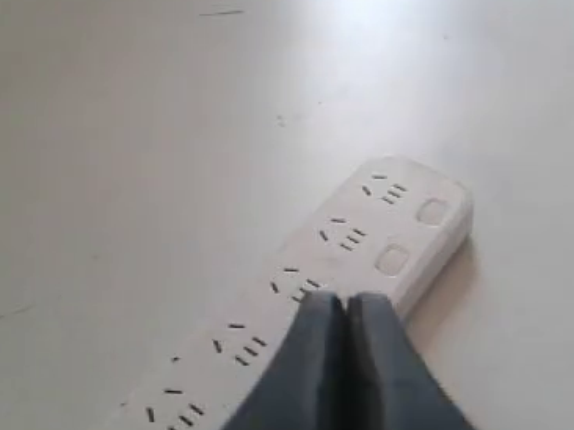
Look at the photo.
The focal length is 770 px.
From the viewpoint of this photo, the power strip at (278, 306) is 34.8cm away.
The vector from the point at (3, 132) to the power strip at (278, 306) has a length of 24.6cm.
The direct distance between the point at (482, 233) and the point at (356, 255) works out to 8.7cm.
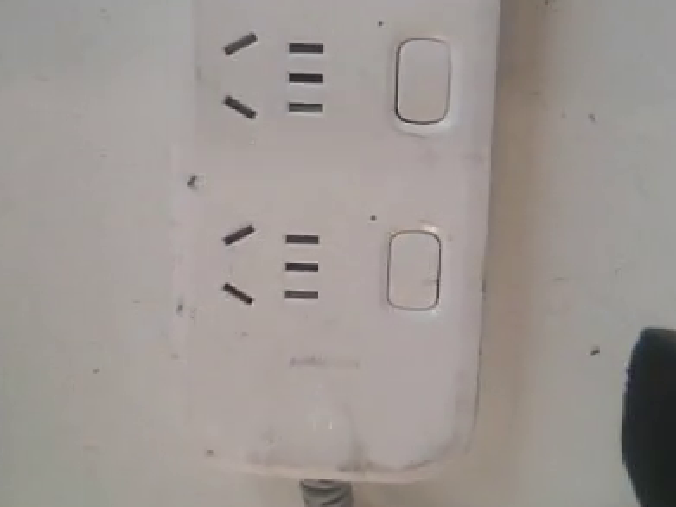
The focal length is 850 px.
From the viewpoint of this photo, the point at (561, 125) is 20.8cm away.
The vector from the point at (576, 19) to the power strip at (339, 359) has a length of 9.8cm.
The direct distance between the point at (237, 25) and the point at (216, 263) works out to 5.2cm.
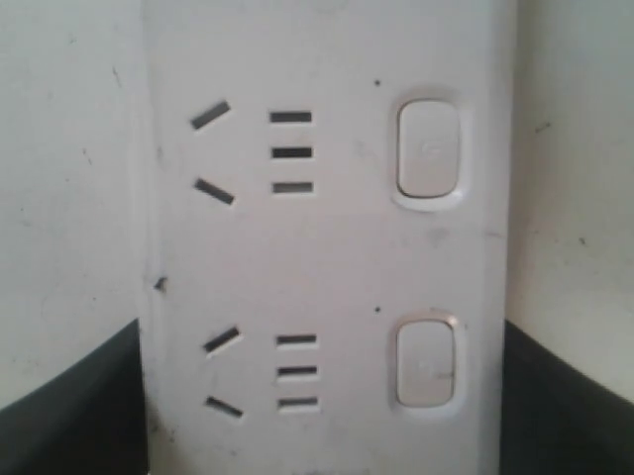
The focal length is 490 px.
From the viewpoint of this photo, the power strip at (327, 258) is 8.2cm away.
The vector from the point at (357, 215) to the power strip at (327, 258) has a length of 0.9cm.
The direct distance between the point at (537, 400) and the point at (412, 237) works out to 3.4cm.
